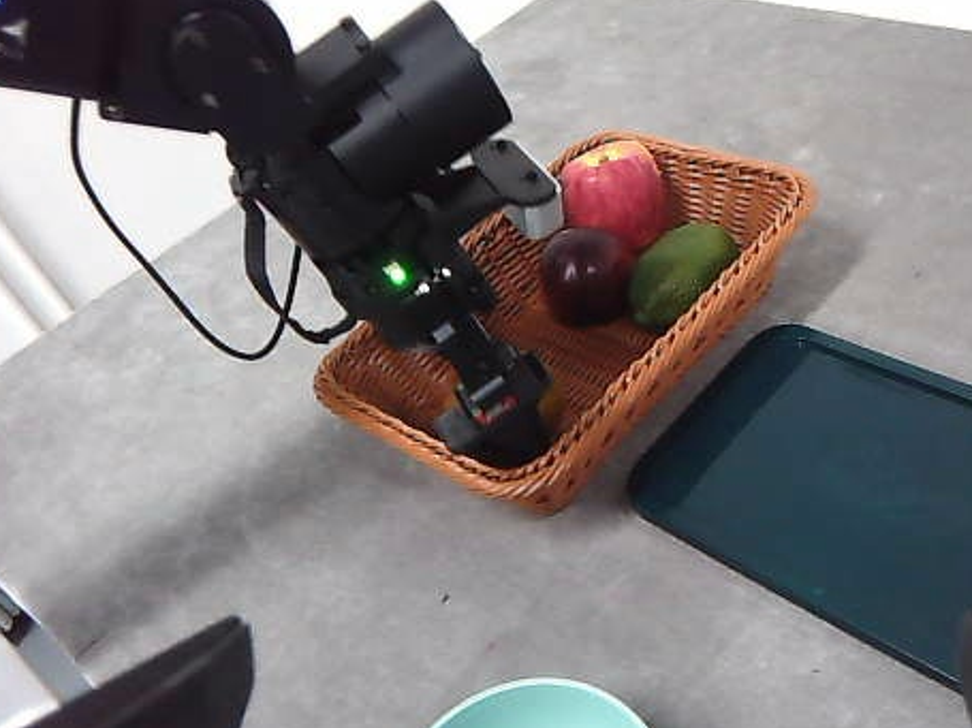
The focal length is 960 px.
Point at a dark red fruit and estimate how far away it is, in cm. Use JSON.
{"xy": [588, 272], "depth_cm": 58.1}
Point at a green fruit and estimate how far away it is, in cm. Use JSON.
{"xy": [678, 267], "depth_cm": 56.5}
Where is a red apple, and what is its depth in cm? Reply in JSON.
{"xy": [620, 182], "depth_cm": 61.6}
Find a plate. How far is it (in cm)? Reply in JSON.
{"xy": [930, 502], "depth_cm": 48.5}
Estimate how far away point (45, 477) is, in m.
0.655
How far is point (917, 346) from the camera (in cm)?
56.2
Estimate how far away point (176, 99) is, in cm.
35.9
